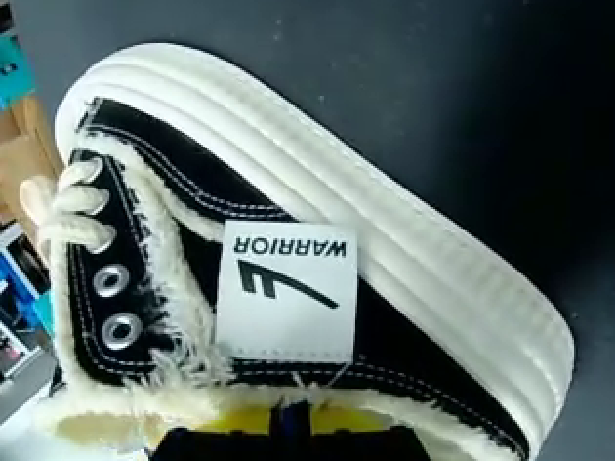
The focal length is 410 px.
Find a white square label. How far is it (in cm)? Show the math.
Pixel: (286, 274)
Opposite edges: (219, 289), (356, 294)
Size in pixels = sqrt((356 - 219)^2 + (294 - 289)^2) = 137 px
Real size ≈ 3.5 cm
Depth = focal length * real size / size in pixels = 410 * 3.5 / 137 = 10.5 cm
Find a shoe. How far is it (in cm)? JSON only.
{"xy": [182, 147], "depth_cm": 12.9}
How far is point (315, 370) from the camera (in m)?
0.096
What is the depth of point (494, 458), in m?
0.088
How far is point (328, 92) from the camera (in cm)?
12.2
